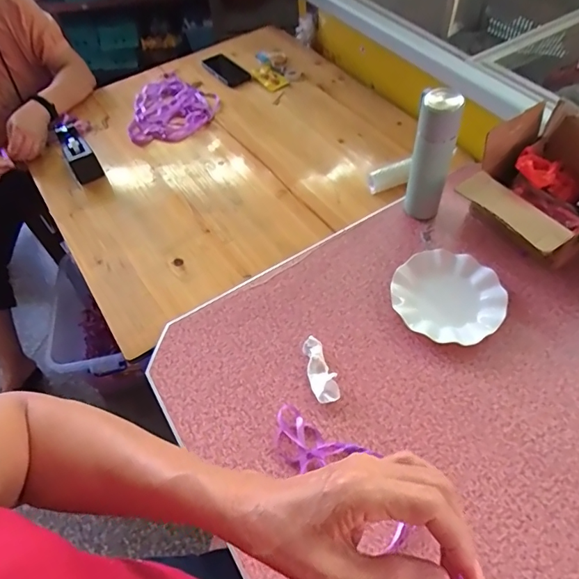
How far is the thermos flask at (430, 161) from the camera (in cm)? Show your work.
Edges: (444, 88), (422, 219)
True span: about 23.5 cm
Span in the image = sqrt((444 - 422)^2 + (219 - 88)^2) = 133 px
Focal length: about 460 px
Distance = focal length * true span / span in the image = 460 * 23.5 / 133 = 81.3 cm
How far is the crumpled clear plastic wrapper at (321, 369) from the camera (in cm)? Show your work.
Edges: (310, 335), (330, 403)
True span: about 11.2 cm
Span in the image = sqrt((330 - 310)^2 + (403 - 335)^2) = 71 px
Distance = focal length * true span / span in the image = 460 * 11.2 / 71 = 72.6 cm
